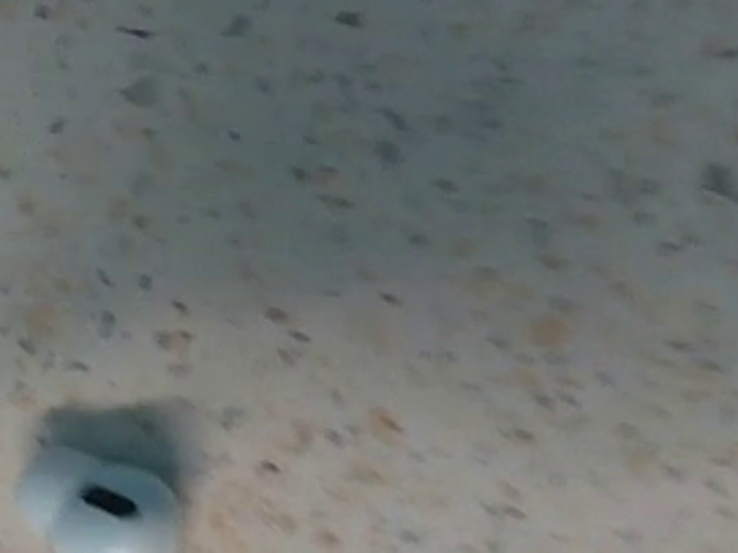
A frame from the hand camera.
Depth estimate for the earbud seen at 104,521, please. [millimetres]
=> About 128 millimetres.
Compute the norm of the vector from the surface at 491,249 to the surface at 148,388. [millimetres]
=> It comes to 48 millimetres.
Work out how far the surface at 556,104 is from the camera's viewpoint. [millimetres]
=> Roughly 131 millimetres from the viewpoint.
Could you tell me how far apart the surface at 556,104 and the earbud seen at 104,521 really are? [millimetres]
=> About 75 millimetres apart.
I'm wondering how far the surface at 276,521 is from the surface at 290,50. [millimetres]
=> 61 millimetres or so.
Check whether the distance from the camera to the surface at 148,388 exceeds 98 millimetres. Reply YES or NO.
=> YES
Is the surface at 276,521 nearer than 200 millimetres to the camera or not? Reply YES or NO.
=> YES
